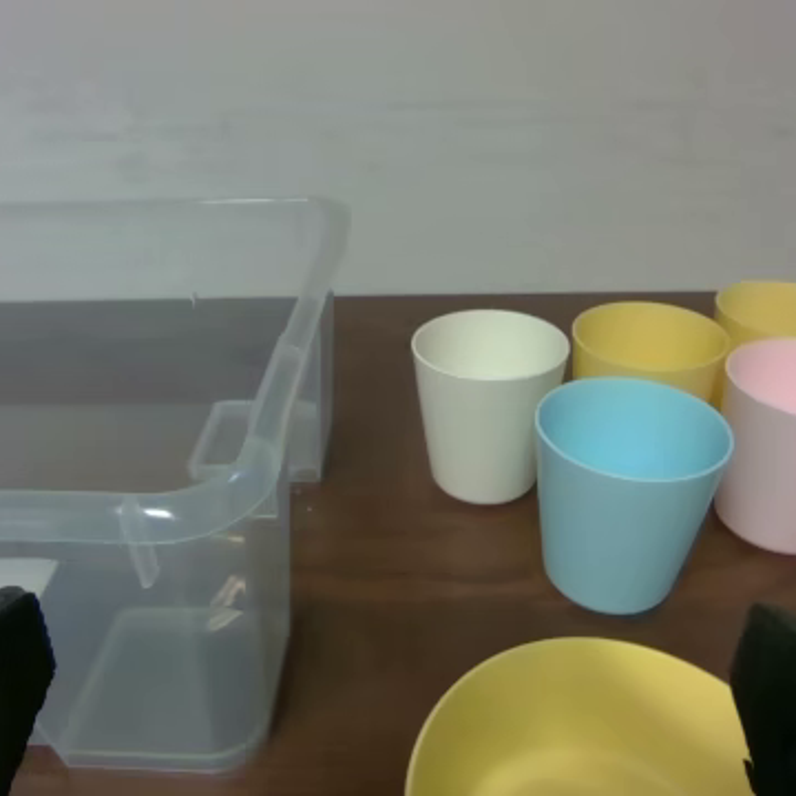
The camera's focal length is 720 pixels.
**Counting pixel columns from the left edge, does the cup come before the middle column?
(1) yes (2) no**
(2) no

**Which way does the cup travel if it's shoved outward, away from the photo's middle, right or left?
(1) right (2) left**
(1) right

